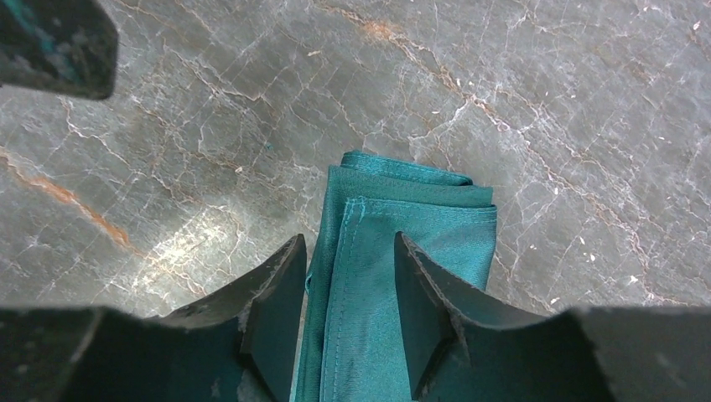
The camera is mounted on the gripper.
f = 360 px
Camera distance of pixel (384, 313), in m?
0.168 m, roughly.
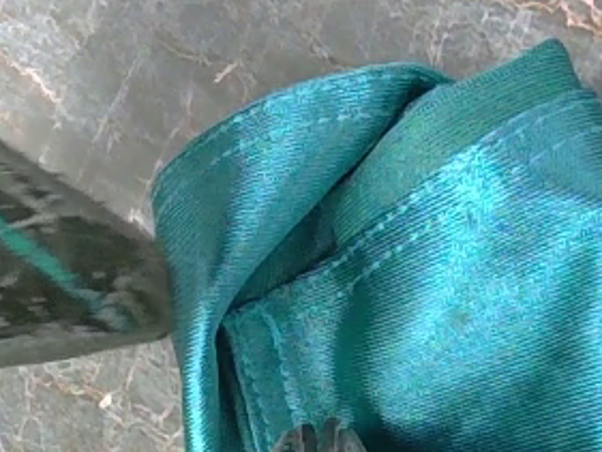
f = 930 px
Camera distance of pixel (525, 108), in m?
0.131 m, roughly.
